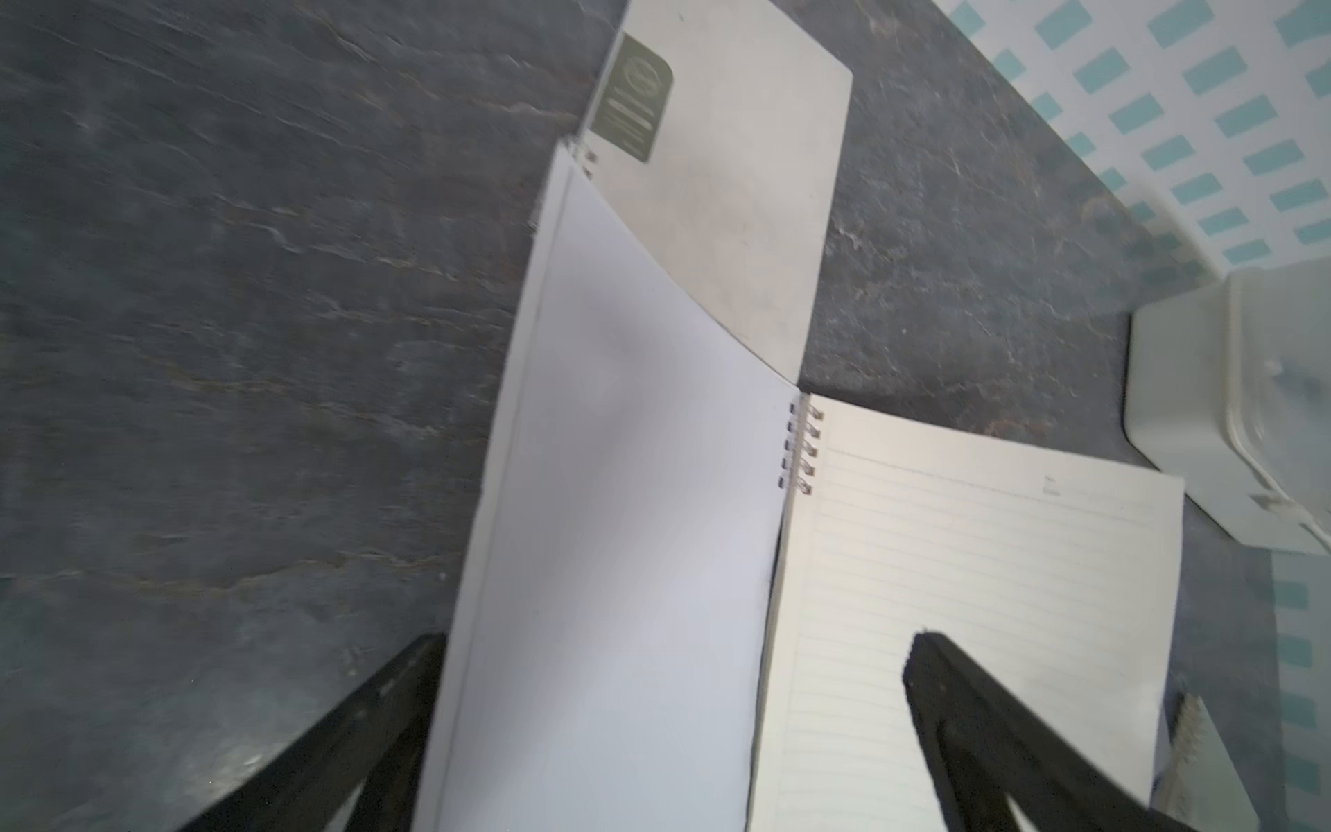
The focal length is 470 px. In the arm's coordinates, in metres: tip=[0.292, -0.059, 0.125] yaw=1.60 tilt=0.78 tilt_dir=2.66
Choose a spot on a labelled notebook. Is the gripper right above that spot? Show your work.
Labelled notebook: at (714, 128)
Where the gripper would land: (555, 580)
Gap right in the picture: about 0.076 m
Gap up in the picture: about 0.224 m
Picture right, in the arm's axes = (cos(yaw), sin(yaw)) = (cos(1.60), sin(1.60)) = (-0.029, 1.000)
Picture up, in the arm's axes = (-sin(yaw), cos(yaw)) = (-1.000, -0.029)
Move = gap right * picture right + gap up * picture up = 0.076 * (-0.029, 1.000) + 0.224 * (-1.000, -0.029) = (-0.226, 0.070) m
New position = tip + move = (0.292, -0.059) + (-0.226, 0.070) = (0.066, 0.011) m
Distance to move = sqrt((-0.226)^2 + 0.070^2) = 0.237 m
Lined up (within 0.02 m)? 0.237 >= 0.02, so no
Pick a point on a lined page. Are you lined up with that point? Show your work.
Lined page: at (1005, 544)
Where the gripper would land: (555, 580)
Gap right in the picture: about 0.222 m
Gap up in the picture: about 0.010 m
Picture right, in the arm's axes = (cos(yaw), sin(yaw)) = (cos(1.60), sin(1.60)) = (-0.029, 1.000)
Picture up, in the arm's axes = (-sin(yaw), cos(yaw)) = (-1.000, -0.029)
Move = gap right * picture right + gap up * picture up = 0.222 * (-0.029, 1.000) + 0.010 * (-1.000, -0.029) = (-0.016, 0.222) m
New position = tip + move = (0.292, -0.059) + (-0.016, 0.222) = (0.276, 0.163) m
Distance to move = sqrt((-0.016)^2 + 0.222^2) = 0.223 m
Lined up (within 0.02 m)? 0.223 >= 0.02, so no
